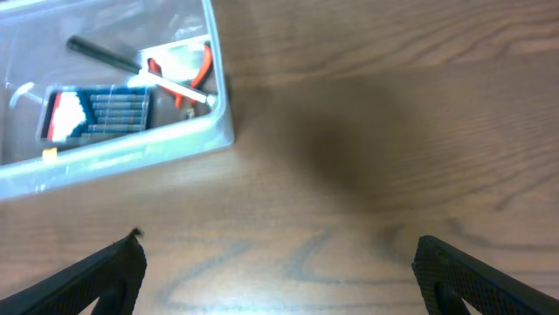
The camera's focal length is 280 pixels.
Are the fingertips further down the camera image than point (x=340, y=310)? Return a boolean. false
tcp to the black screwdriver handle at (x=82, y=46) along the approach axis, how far 25.9 cm
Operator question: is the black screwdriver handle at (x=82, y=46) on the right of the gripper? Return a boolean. false
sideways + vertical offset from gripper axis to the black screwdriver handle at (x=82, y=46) 21.7 cm to the left and 5.2 cm up
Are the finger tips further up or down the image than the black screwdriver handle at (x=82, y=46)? down
